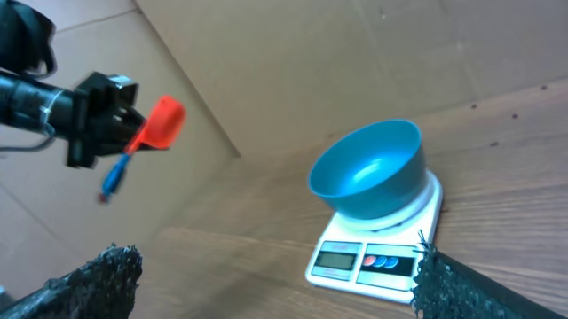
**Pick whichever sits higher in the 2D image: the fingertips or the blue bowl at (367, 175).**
the blue bowl at (367, 175)

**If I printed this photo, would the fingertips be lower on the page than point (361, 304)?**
no

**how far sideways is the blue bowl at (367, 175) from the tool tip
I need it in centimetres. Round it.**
14 right

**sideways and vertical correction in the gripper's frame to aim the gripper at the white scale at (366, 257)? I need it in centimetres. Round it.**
10 right / 19 down

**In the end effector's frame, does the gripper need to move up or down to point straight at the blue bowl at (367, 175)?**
down

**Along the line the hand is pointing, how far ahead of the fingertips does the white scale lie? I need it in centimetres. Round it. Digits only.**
21

